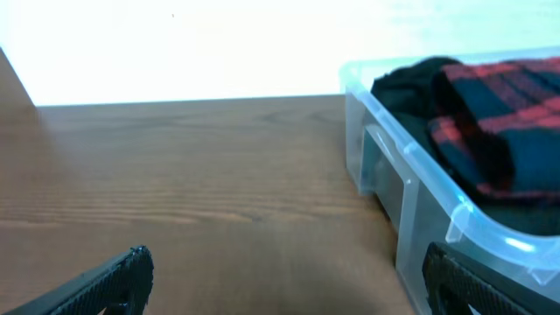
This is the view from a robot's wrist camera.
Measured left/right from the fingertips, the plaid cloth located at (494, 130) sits 14.7cm to the right.
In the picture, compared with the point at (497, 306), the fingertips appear higher.
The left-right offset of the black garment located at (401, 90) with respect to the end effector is 13.9cm to the right.
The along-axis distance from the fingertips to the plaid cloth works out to 11.2cm.
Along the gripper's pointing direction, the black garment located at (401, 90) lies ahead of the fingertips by 26.2cm.
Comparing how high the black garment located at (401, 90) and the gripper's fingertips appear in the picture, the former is higher.
